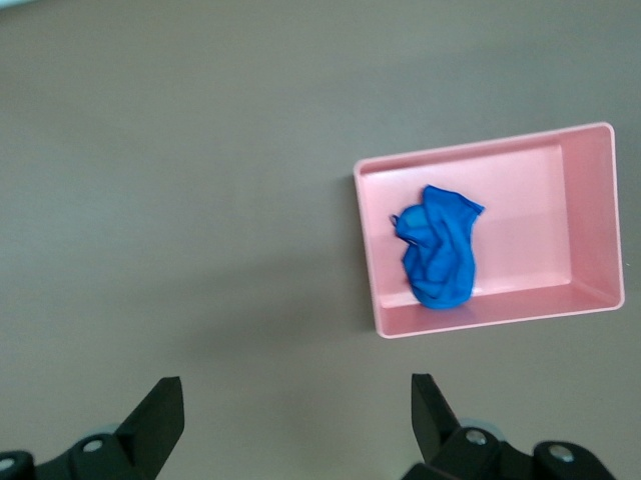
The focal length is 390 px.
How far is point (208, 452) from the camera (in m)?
0.681
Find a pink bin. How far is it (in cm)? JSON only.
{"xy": [586, 219], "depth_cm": 54.5}
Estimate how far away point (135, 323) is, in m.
0.653
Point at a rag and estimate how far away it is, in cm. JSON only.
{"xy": [440, 260], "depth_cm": 57.9}
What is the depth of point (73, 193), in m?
0.628
